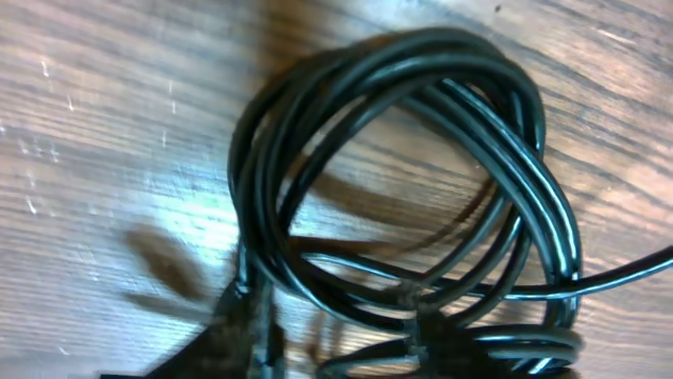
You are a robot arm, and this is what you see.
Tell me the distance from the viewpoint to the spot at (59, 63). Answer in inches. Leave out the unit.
3.4
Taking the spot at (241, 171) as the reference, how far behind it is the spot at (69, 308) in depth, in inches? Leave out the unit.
1.1
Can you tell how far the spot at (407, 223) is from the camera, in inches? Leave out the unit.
4.7
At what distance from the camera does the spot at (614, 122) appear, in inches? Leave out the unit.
4.3
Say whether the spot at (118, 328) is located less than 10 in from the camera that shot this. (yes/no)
yes
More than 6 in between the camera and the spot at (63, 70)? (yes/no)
no
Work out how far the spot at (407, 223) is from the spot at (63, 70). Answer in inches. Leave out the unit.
4.3
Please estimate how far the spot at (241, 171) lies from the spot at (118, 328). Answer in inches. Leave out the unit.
3.5
